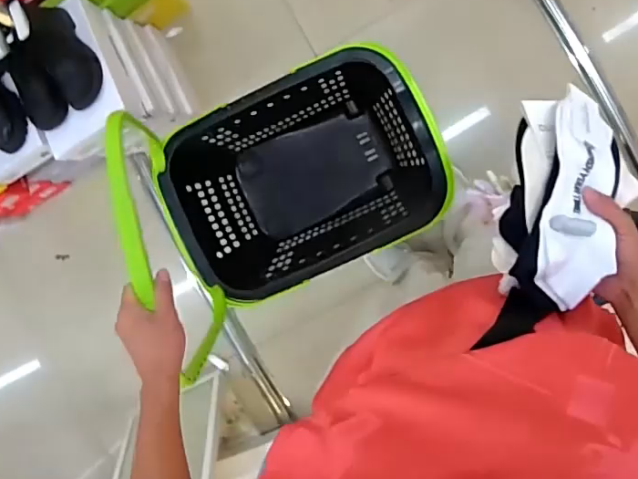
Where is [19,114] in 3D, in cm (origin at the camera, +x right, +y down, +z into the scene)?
(-65.4, -25.4, 107.6)

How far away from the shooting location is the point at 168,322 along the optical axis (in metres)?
0.58

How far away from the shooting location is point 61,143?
1.11 m

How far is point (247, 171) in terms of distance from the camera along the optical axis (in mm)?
1411

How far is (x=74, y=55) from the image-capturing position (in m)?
1.04

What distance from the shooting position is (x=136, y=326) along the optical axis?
55.4 centimetres

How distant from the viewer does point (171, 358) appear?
0.56 metres

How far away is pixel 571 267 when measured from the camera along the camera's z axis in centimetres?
46.1

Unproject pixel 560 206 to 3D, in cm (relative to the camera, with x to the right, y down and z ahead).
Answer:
(21.6, -2.4, 46.9)

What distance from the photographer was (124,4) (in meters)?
1.23

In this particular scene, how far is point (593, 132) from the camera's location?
0.50 m

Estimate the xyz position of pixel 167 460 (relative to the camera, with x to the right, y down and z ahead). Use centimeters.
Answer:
(-14.4, 22.0, 50.4)
